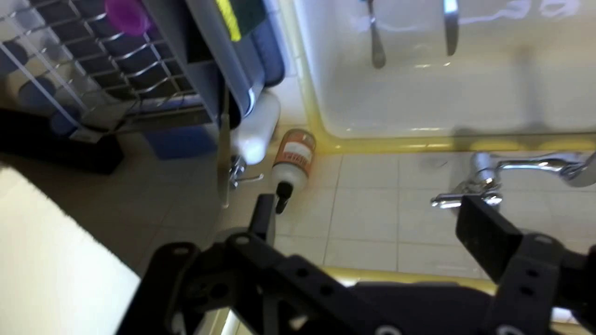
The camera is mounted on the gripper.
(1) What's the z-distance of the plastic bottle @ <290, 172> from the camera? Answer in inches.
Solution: 23
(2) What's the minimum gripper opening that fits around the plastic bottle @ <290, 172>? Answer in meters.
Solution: 0.06
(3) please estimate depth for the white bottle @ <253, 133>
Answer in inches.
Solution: 21
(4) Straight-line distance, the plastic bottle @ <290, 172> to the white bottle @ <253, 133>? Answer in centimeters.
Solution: 10
